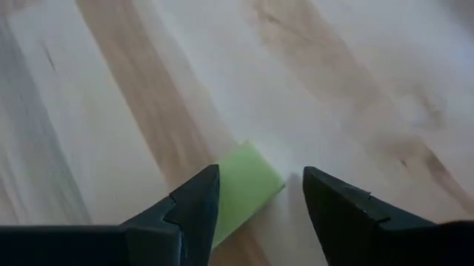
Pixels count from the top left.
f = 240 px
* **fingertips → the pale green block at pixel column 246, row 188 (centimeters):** 1
